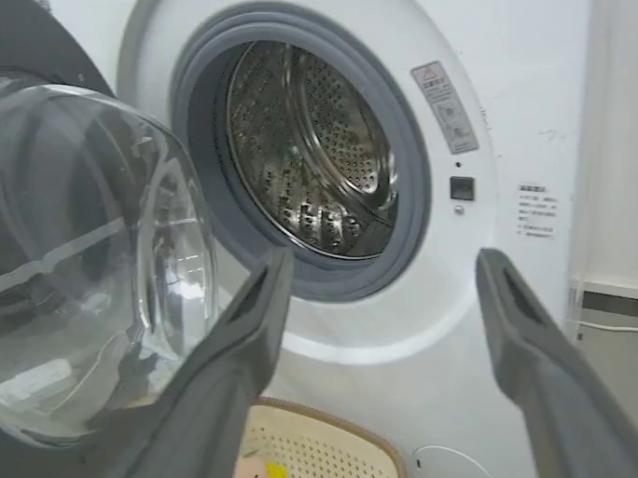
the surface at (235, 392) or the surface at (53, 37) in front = surface at (235, 392)
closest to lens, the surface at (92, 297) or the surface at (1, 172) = surface at (1, 172)
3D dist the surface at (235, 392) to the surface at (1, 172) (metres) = 0.330
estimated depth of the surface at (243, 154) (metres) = 0.657
